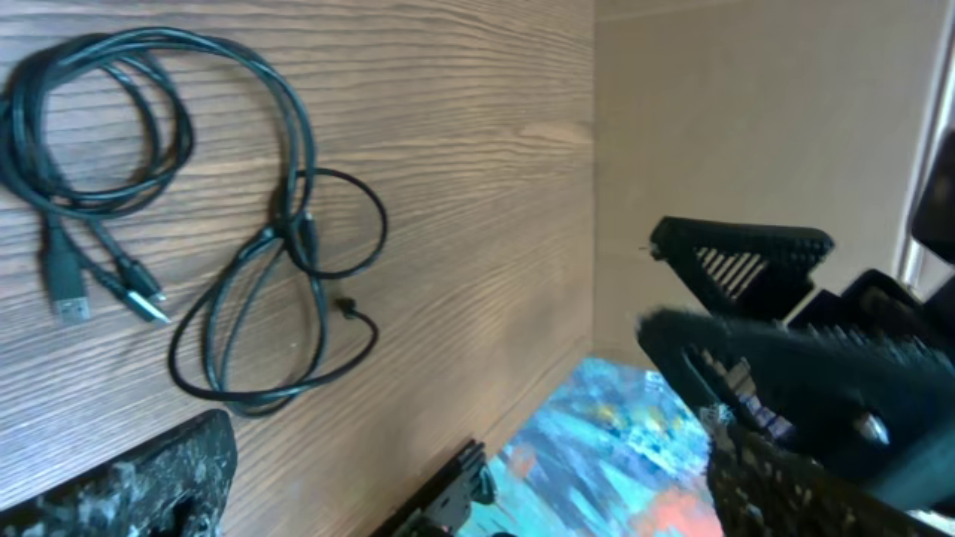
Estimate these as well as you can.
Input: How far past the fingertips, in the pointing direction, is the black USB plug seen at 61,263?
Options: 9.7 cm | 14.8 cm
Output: 14.8 cm
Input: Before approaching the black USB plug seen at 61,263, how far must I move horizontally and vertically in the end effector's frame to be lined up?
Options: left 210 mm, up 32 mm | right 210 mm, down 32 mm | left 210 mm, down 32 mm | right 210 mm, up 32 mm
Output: left 210 mm, down 32 mm
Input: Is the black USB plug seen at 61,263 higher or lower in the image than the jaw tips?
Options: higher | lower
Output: higher
